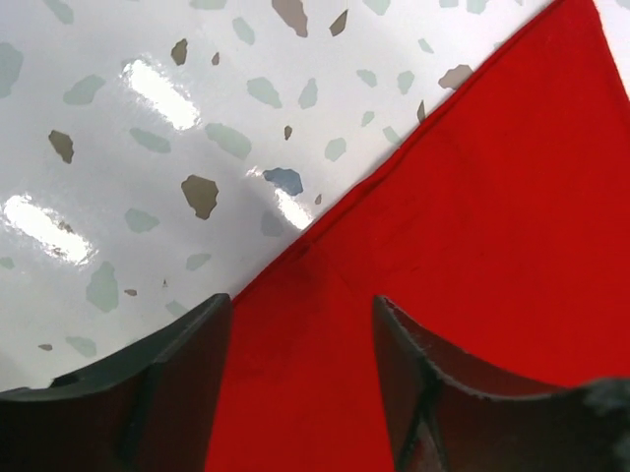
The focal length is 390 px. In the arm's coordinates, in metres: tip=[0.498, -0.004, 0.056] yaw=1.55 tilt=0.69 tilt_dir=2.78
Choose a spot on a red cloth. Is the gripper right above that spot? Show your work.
Red cloth: at (490, 228)
Where the gripper would land: (280, 273)
Error right in the picture ≈ 0.121 m
Error up in the picture ≈ 0.018 m
Picture right, in the arm's axes = (cos(yaw), sin(yaw)) = (cos(1.55), sin(1.55)) = (0.021, 1.000)
Picture up, in the arm's axes = (-sin(yaw), cos(yaw)) = (-1.000, 0.021)
Move = error right × picture right + error up × picture up = 0.121 × (0.021, 1.000) + 0.018 × (-1.000, 0.021) = (-0.015, 0.121) m
New position = tip + move = (0.498, -0.004) + (-0.015, 0.121) = (0.483, 0.117) m
Length of the move = √((-0.015)² + 0.121²) = 0.122 m
Lined up (within 0.02 m)? 0.122 ≥ 0.02, so no
